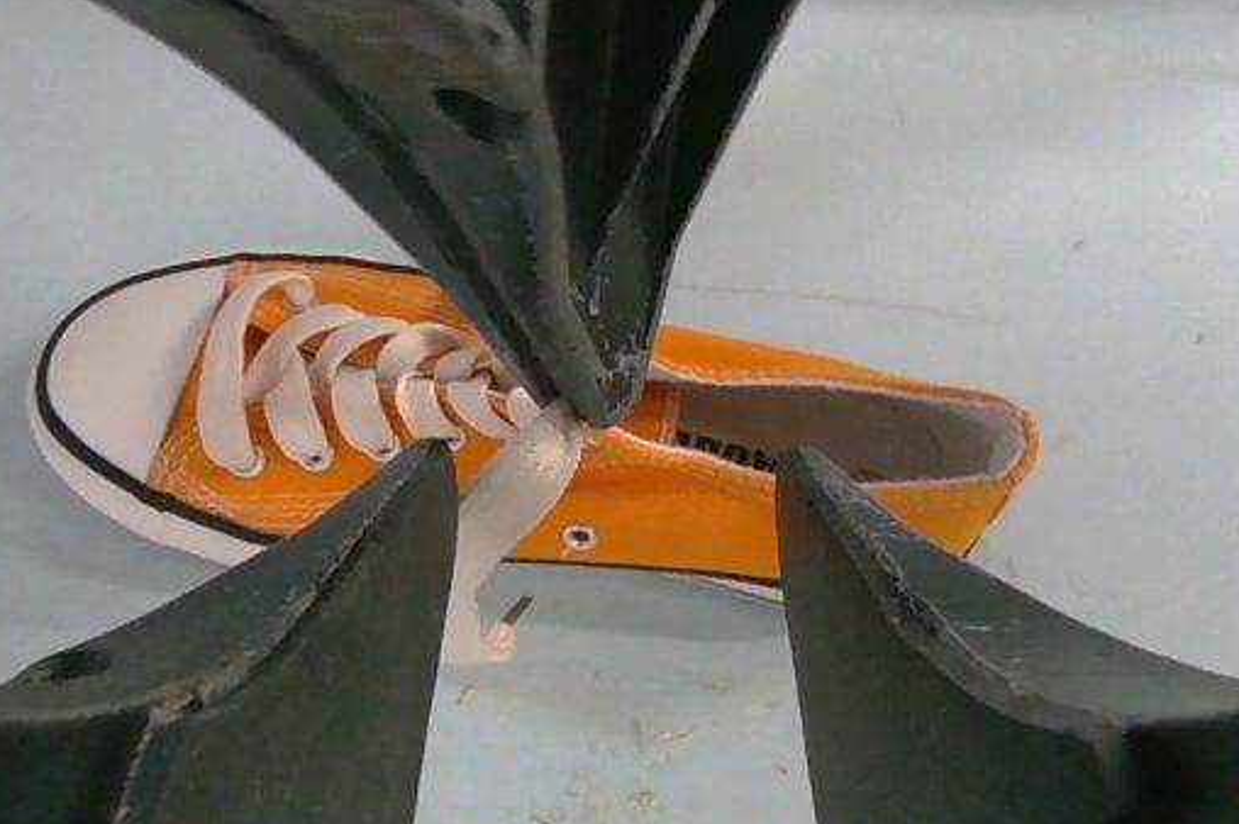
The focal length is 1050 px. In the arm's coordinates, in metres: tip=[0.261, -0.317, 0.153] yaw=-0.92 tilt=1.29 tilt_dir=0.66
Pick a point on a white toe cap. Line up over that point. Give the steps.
White toe cap: pixel (115, 359)
Where the gripper would land: (621, 623)
Gap right in the picture ≈ -0.127 m
Gap up in the picture ≈ 0.059 m
Picture right, in the arm's axes = (cos(yaw), sin(yaw)) = (cos(-0.92), sin(-0.92)) = (0.606, -0.796)
Picture up, in the arm's axes = (-sin(yaw), cos(yaw)) = (0.796, 0.606)
Move = gap right * picture right + gap up * picture up = -0.127 * (0.606, -0.796) + 0.059 * (0.796, 0.606) = (-0.030, 0.137) m
Target = tip + move = (0.261, -0.317) + (-0.030, 0.137) = (0.231, -0.180) m
Length of the move = sqrt((-0.030)^2 + 0.137^2) = 0.140 m
Lined up before the move (within 0.02 m)? 0.140 >= 0.02, so no
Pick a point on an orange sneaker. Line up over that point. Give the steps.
Orange sneaker: pixel (245, 376)
Where the gripper would land: (621, 623)
Gap right in the picture ≈ -0.090 m
Gap up in the picture ≈ 0.051 m
Picture right, in the arm's axes = (cos(yaw), sin(yaw)) = (cos(-0.92), sin(-0.92)) = (0.606, -0.796)
Picture up, in the arm's axes = (-sin(yaw), cos(yaw)) = (0.796, 0.606)
Move = gap right * picture right + gap up * picture up = -0.090 * (0.606, -0.796) + 0.051 * (0.796, 0.606) = (-0.014, 0.103) m
Target = tip + move = (0.261, -0.317) + (-0.014, 0.103) = (0.247, -0.214) m
Length of the move = sqrt((-0.014)^2 + 0.103^2) = 0.104 m
Lined up before the move (within 0.02 m)? 0.104 >= 0.02, so no
